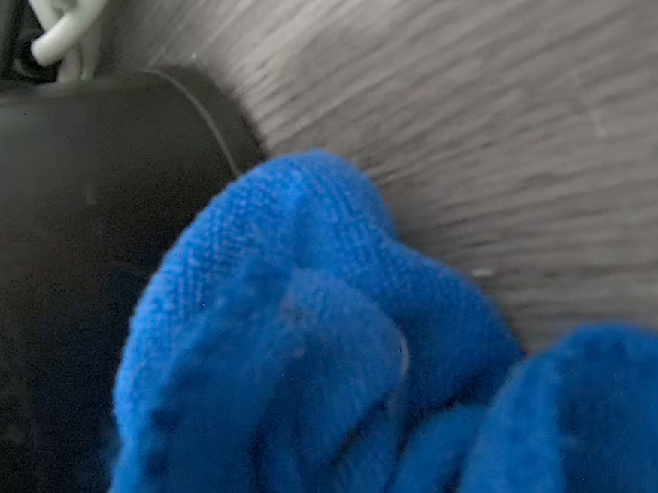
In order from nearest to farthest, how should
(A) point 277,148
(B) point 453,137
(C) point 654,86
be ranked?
(C) point 654,86
(B) point 453,137
(A) point 277,148

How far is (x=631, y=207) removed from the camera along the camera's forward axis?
60 millimetres

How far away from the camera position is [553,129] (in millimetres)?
63

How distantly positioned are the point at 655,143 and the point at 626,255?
0.013 m

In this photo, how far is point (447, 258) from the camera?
0.083 meters

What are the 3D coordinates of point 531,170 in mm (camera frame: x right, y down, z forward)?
(27, -10, 67)

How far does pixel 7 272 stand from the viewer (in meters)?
0.078

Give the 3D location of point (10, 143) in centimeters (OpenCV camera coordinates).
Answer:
(-5.5, -1.7, 8.7)

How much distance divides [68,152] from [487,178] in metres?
0.072

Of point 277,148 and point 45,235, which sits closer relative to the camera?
point 45,235

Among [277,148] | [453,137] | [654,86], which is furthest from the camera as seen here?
[277,148]

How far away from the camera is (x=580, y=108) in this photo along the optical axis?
60 millimetres

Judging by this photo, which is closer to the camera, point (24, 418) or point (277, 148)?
point (24, 418)

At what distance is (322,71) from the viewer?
0.297 ft

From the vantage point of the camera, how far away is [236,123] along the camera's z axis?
110mm

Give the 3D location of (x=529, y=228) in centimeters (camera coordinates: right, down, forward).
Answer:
(2.8, -0.3, 7.0)

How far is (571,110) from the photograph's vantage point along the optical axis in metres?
0.061

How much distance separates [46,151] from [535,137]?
3.16 inches

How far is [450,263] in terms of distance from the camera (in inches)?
3.24

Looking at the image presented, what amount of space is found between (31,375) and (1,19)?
83mm

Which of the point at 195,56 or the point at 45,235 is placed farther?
the point at 195,56

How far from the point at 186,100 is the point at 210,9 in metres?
0.020
